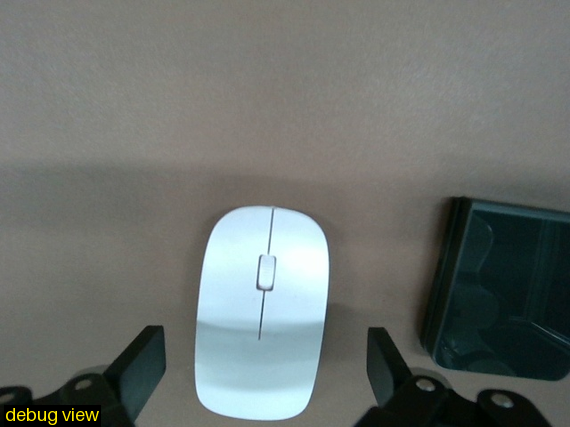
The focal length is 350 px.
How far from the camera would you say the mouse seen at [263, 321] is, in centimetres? 15.4 cm
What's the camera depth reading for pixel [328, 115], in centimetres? 15.3 cm
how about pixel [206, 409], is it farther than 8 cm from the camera yes
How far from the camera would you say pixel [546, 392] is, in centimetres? 18.3 cm
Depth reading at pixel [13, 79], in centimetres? 14.7 cm
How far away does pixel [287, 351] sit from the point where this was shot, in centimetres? 15.8 cm
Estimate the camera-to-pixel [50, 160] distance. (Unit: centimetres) 15.5 cm
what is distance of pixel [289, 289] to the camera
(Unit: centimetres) 15.2 cm
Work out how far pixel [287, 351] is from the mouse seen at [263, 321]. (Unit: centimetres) 1.9 cm
